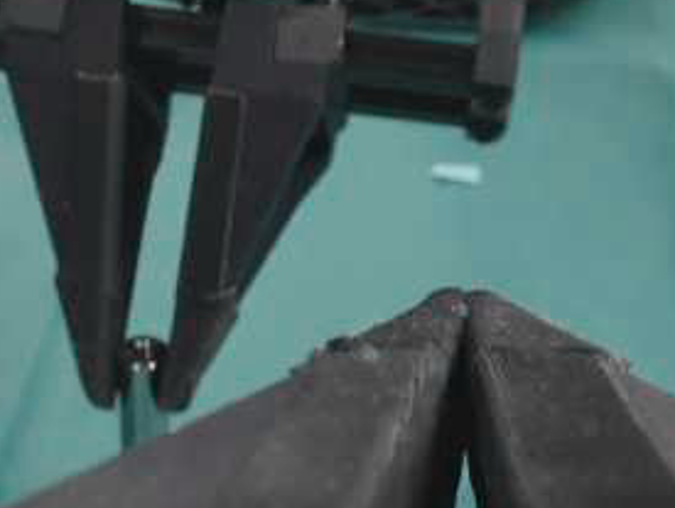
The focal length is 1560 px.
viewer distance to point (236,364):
52.7 cm.
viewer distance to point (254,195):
29.0 cm.
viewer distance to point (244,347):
53.3 cm.
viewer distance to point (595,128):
64.1 cm.
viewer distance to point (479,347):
9.9 cm.
